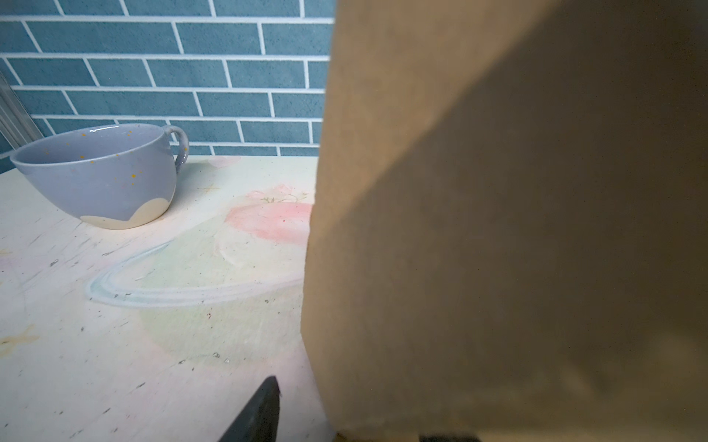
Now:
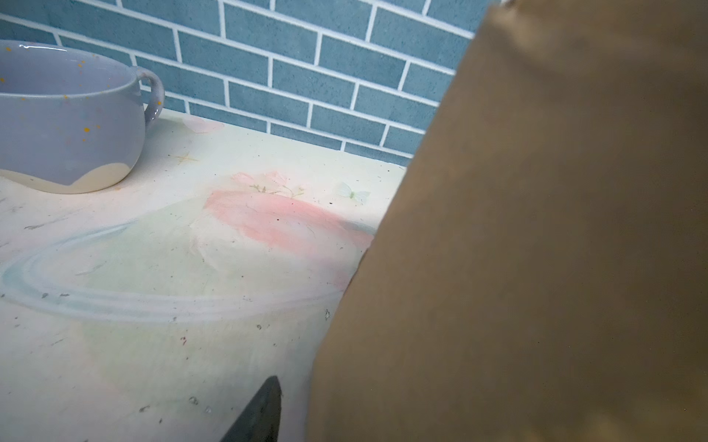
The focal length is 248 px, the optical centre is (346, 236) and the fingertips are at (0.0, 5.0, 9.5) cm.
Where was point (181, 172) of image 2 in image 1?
[207, 199]
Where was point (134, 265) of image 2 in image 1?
[174, 269]
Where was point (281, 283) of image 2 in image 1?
[285, 267]
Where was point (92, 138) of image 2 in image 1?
[137, 181]
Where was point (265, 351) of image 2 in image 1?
[271, 318]
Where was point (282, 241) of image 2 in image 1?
[287, 236]
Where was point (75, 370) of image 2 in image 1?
[136, 340]
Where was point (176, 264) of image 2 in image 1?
[204, 264]
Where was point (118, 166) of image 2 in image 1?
[159, 201]
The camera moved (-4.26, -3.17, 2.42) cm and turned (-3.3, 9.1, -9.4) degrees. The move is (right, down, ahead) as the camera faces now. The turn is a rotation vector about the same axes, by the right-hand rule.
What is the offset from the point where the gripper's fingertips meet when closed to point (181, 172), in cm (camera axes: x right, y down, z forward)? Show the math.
In image 1: (207, 199)
Lens distortion: small
With the camera's turn undone = (207, 199) rotated by (3.3, -9.1, 9.4) degrees = (158, 151)
Shift in x = 158 - 181 = -23 px
Pixels from centre = 158 - 346 = -188 px
Depth = (focal length · move right - pixels from centre · move ahead) / shift = (248 · (-4.26) - (-188) · 2.42) / (-23) = (-1056.48 - (-454.96)) / (-23) = -601.52 / (-23) = 26.2 cm
Right of the camera ≈ -17.3 cm
Down from the camera ≈ -6.4 cm
Offset = (right, down, depth) - fingertips = (-17.3, -6.4, 26.2) - (0.0, 5.0, 9.5) = (-17.3, -11.4, 16.7) cm
If I closed now, would that point be between the fingertips? no
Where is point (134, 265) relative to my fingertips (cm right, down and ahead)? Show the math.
In image 1: (174, 269)
Lens distortion: small
With the camera's turn undone = (174, 269) rotated by (3.3, -9.1, 9.4) degrees = (106, 222)
Shift in y = 222 - 265 = -43 px
Pixels from centre = 222 - 236 = -14 px
Depth = (focal length · move down - pixels from centre · move ahead) / shift = (248 · (-3.17) - (-14) · 2.42) / (-43) = (-786.16 - (-33.88)) / (-43) = -752.28 / (-43) = 17.5 cm
Right of the camera ≈ -14.9 cm
Down from the camera ≈ 1.9 cm
Offset = (right, down, depth) - fingertips = (-14.9, 1.9, 17.5) - (0.0, 5.0, 9.5) = (-14.9, -3.1, 8.0) cm
If I closed now, would that point be between the fingertips? no
